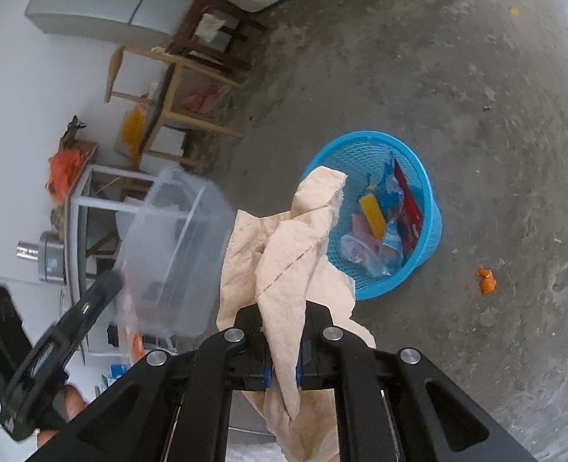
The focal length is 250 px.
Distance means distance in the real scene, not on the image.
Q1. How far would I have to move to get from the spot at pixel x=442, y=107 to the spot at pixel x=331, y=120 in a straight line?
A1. about 0.333 metres

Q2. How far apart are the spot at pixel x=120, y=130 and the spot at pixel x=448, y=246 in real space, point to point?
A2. about 2.403 metres

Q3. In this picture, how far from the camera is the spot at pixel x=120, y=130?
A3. about 1.758 metres

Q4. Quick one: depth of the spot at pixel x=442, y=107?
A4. about 0.422 metres

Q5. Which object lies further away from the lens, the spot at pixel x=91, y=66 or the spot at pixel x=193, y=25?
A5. the spot at pixel x=91, y=66

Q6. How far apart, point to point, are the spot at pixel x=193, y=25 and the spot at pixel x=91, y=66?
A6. about 1.359 metres

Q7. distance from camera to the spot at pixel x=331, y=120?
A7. about 0.677 metres

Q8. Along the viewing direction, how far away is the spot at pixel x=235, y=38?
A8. about 1.192 metres

